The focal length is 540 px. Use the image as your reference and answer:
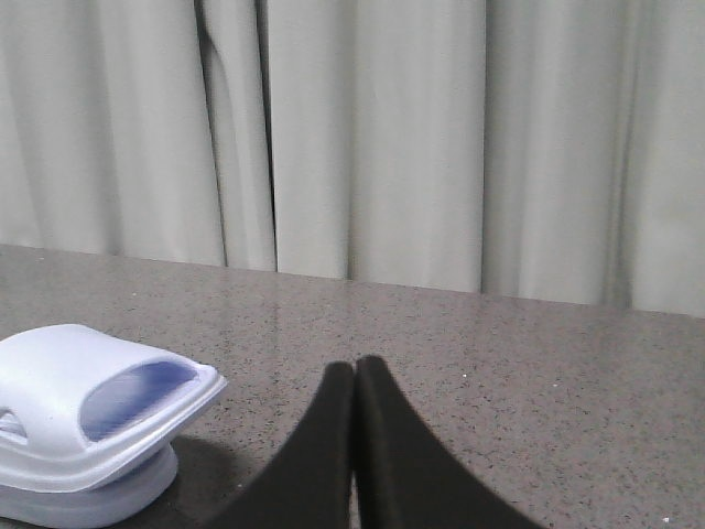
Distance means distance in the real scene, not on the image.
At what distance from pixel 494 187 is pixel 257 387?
36.0 cm

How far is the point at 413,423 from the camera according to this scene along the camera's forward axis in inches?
3.36

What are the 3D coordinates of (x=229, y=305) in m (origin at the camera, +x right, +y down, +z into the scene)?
(-0.141, 0.059, 0.598)

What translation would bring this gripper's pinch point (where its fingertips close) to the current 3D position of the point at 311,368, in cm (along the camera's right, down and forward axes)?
(-4.0, 6.8, 35.0)

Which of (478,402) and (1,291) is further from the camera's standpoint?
(1,291)

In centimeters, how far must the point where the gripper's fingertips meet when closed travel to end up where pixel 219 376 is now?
18.6

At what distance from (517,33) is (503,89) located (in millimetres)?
58

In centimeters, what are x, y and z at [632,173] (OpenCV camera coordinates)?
(30.4, -8.7, 59.9)

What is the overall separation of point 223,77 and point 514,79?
0.35 metres

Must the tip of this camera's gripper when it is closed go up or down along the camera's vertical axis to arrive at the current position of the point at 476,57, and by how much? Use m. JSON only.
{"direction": "up", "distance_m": 0.242}

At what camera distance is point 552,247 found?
0.62m

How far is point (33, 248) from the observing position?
2.581 ft

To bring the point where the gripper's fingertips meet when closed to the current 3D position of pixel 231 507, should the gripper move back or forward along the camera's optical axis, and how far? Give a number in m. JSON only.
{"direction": "back", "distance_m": 0.051}

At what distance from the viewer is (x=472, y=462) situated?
0.35m

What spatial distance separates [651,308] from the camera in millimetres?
616

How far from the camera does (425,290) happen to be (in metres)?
0.66

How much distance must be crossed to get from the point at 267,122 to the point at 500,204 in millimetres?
303

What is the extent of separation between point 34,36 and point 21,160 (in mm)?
164

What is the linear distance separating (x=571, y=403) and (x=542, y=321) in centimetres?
16.2

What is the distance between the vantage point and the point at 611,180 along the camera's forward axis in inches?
23.74

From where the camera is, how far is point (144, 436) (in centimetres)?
24.1

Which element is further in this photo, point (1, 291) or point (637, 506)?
point (1, 291)

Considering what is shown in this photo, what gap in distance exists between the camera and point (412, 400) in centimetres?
42.2

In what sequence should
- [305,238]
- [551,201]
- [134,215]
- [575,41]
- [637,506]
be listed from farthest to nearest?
[134,215]
[305,238]
[551,201]
[575,41]
[637,506]

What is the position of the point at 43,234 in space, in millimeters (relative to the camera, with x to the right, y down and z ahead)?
(-449, -27, 780)

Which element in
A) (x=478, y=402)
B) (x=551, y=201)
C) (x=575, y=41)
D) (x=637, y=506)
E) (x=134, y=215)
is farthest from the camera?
(x=134, y=215)

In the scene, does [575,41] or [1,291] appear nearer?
[575,41]
